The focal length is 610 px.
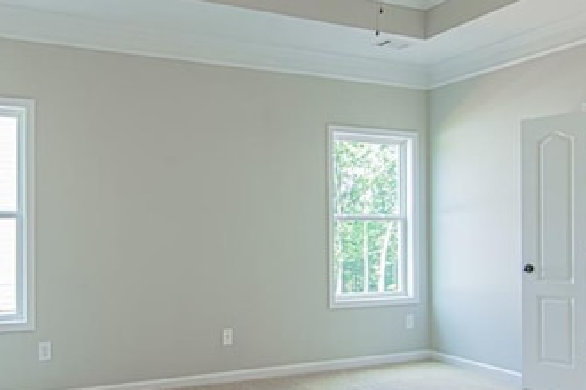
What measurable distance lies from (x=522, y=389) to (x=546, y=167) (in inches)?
70.4

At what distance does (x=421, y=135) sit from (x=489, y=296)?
1.71m

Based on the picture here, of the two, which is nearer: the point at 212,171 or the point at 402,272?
the point at 212,171

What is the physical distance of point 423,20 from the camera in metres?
5.40

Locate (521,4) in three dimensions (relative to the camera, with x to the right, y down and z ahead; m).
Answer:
(1.59, -1.35, 4.71)

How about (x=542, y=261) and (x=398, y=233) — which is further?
(x=398, y=233)

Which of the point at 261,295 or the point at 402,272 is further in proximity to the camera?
the point at 402,272

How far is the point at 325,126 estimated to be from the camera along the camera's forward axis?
574cm

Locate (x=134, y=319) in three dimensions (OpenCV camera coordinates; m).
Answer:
(-1.25, 0.98, 4.61)

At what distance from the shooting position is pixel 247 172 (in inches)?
207

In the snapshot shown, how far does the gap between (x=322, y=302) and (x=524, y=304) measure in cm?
165

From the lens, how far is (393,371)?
18.4ft

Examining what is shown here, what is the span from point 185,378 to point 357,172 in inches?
101

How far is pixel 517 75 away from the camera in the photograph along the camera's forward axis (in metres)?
5.54

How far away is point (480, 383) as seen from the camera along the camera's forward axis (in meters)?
5.25

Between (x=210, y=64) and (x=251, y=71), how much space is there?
0.39m

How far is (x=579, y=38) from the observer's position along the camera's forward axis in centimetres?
505

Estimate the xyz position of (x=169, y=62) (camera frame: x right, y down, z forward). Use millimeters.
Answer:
(-1012, -1069, 4924)

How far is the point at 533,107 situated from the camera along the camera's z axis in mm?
5394

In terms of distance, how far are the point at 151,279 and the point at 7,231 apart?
1156 millimetres

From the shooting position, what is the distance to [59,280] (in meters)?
4.33
